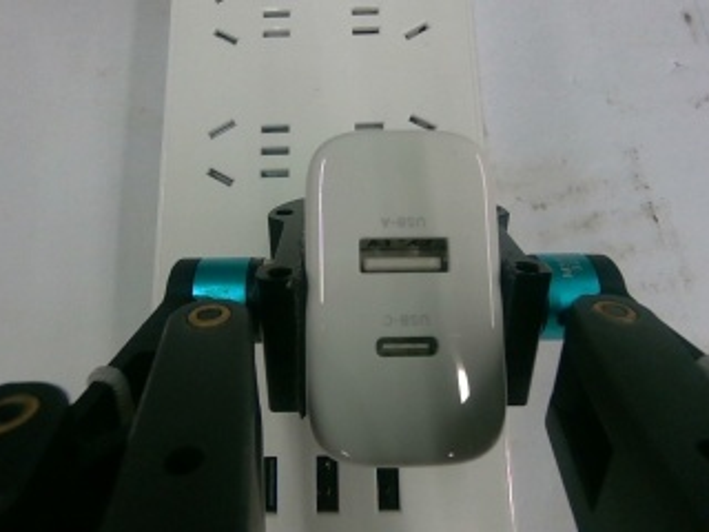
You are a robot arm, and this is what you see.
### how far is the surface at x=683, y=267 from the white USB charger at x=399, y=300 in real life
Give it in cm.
Around 11.6 cm.

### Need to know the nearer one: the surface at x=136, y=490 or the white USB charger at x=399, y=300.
The surface at x=136, y=490.

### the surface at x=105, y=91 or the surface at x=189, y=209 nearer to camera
That would be the surface at x=189, y=209.

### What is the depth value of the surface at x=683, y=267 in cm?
15.2 cm, roughly.

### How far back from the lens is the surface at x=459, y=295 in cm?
Depth: 8.5 cm.

